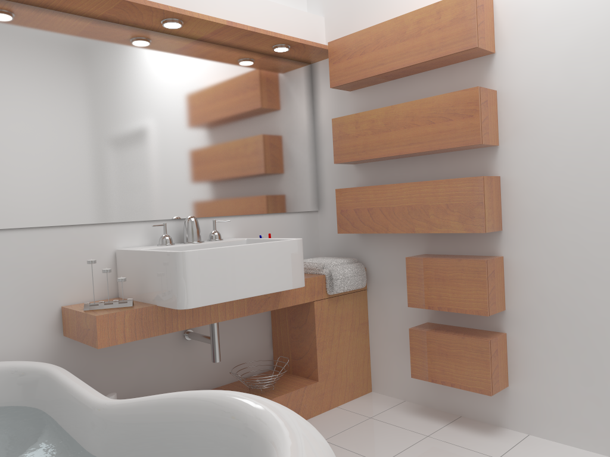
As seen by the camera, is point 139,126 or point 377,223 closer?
point 139,126

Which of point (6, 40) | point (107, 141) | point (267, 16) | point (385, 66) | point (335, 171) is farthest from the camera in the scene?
point (335, 171)

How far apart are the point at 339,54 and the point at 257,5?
0.49 m

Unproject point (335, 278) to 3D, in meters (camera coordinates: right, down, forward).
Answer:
(0.16, 0.26, 2.74)

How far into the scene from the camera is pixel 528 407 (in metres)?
2.34

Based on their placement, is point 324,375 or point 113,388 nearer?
point 113,388

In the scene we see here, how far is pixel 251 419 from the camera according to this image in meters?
1.08

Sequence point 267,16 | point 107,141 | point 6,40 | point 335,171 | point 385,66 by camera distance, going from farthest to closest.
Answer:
1. point 335,171
2. point 267,16
3. point 385,66
4. point 107,141
5. point 6,40

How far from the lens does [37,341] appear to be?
83.4 inches

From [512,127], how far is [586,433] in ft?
4.32

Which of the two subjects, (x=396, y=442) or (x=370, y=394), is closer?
(x=396, y=442)

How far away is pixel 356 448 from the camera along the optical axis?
7.57 ft

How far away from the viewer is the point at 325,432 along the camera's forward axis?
8.17 feet

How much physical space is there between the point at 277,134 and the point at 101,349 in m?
1.46

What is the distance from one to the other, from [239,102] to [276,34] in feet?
1.31

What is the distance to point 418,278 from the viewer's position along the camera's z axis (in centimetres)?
253

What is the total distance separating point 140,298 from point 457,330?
1446 millimetres

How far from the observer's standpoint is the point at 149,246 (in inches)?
96.7

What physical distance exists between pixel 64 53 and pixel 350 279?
172 centimetres

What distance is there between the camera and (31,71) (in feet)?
6.92

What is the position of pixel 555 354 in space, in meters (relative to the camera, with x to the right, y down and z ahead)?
(1.06, 0.53, 2.24)

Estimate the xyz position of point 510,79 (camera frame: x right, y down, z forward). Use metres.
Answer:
(0.90, -0.65, 2.31)

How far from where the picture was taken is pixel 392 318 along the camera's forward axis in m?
2.86
